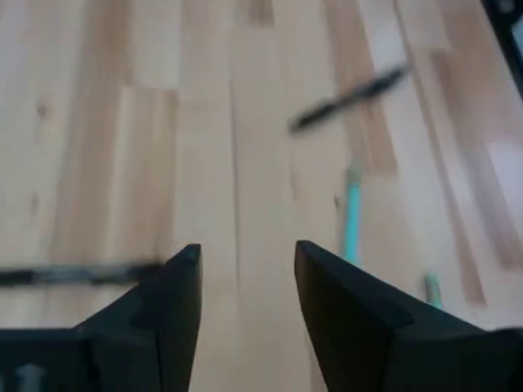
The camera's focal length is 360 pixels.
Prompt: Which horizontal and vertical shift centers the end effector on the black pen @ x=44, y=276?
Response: 0.116 m left, then 0.069 m down

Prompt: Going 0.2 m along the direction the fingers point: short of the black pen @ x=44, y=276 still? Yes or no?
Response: no

